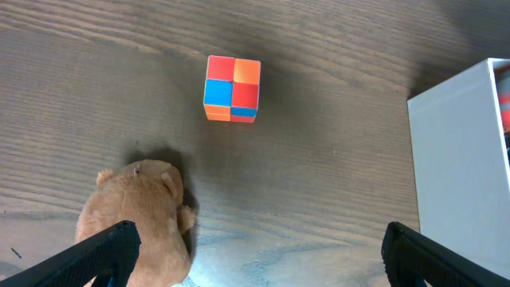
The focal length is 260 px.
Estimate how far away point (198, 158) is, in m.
0.273
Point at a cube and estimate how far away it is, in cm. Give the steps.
Pixel: (233, 78)
Edges: (204, 87), (258, 91)
Size in pixels = sqrt((258 - 204)^2 + (91 - 87)^2) = 54 px
Physical size: about 4.9 cm
Depth = focal length * physical size / size in pixels = 260 * 4.9 / 54 = 23.6 cm
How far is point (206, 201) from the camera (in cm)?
26.6
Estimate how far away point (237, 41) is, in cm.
30.3
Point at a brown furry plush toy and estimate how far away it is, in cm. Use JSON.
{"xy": [137, 195], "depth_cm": 18.8}
